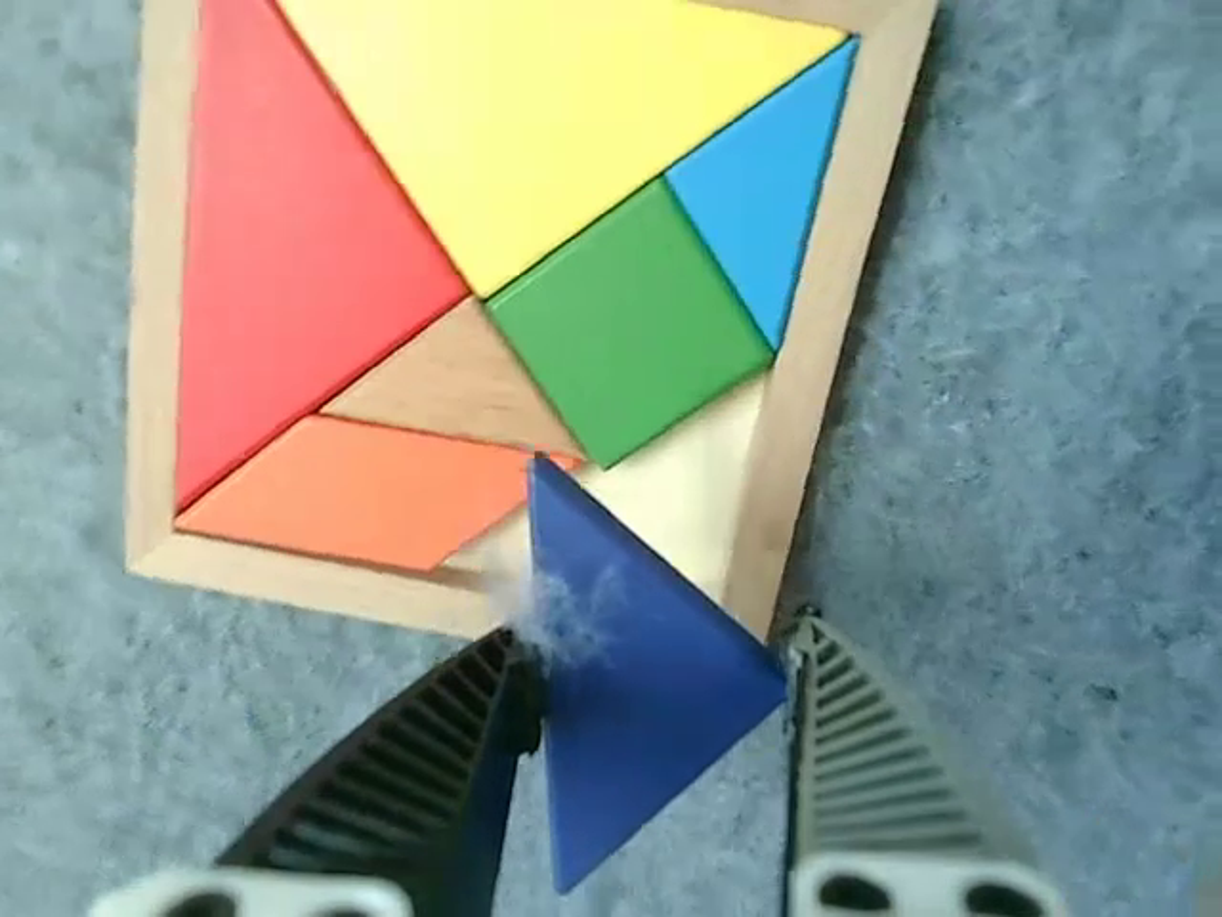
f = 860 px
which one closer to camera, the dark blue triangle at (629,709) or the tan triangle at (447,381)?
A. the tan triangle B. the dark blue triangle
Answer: B
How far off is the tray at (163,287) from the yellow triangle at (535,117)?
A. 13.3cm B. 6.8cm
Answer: B
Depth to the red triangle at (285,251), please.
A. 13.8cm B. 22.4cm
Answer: A
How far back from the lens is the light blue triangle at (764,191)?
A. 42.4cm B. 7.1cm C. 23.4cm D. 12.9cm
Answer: D
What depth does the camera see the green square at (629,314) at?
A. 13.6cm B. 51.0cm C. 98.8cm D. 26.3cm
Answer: A
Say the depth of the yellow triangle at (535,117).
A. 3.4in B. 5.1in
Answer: B
